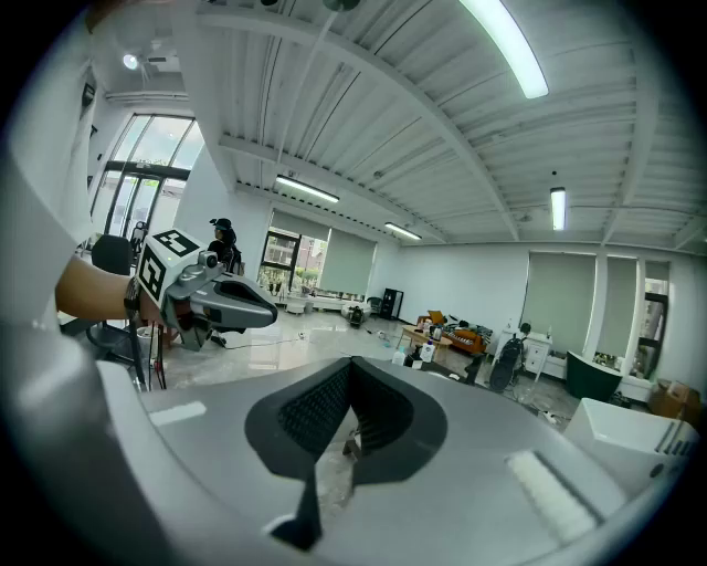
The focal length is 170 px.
Taking depth into account, the surface at (352, 234) and the surface at (267, 251) are 2.7 m apart.
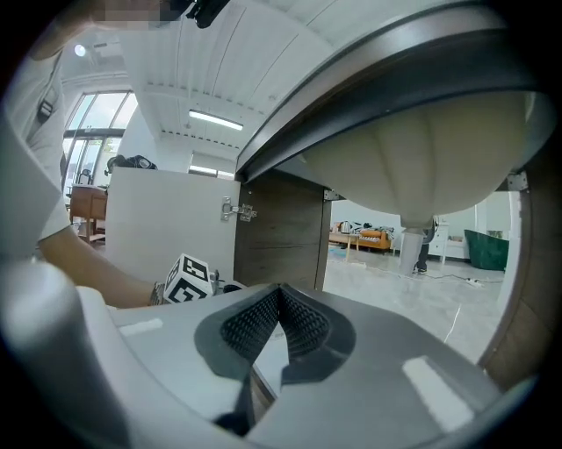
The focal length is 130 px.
Taking depth into account, the surface at (226, 137) and the surface at (222, 141) are 0.3 m apart.
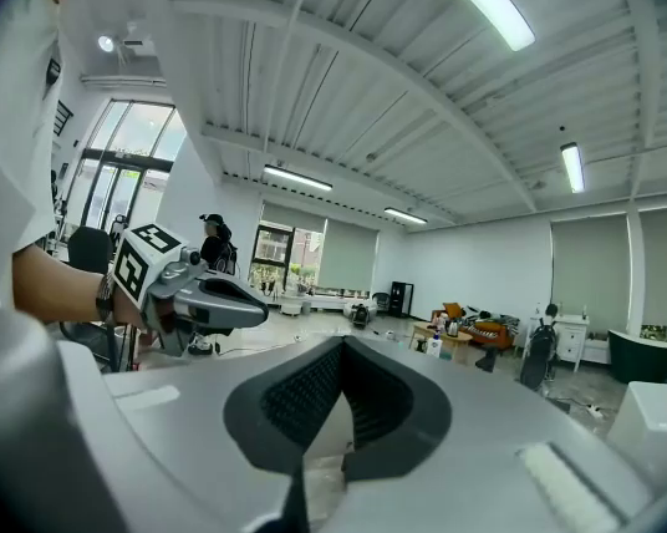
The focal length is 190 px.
Taking depth into account, the surface at (240, 84) and the surface at (317, 284) are 4.6 m apart.
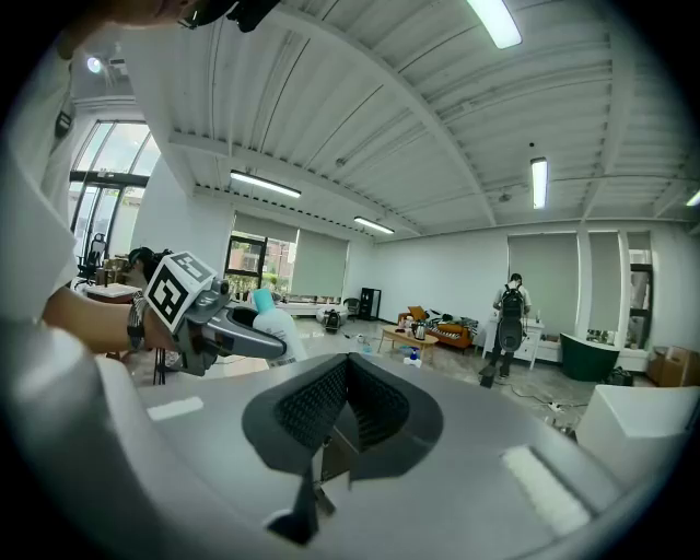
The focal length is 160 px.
Taking depth into account, the surface at (416, 253) and the surface at (480, 152) are 3.3 m apart.
